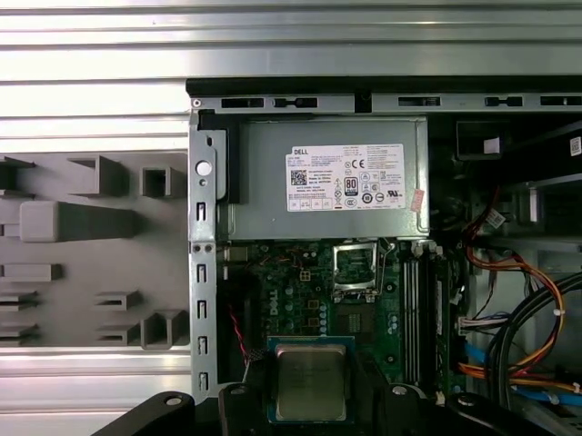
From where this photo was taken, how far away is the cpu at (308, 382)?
15cm.

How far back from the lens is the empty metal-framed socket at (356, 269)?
38cm.

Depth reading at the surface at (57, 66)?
39cm.

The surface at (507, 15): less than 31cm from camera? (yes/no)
No.

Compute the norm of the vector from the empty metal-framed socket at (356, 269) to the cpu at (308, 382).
23cm.

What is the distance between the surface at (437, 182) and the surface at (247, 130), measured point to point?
24cm.

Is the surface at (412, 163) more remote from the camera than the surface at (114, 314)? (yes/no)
No.

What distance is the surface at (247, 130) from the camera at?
24cm.

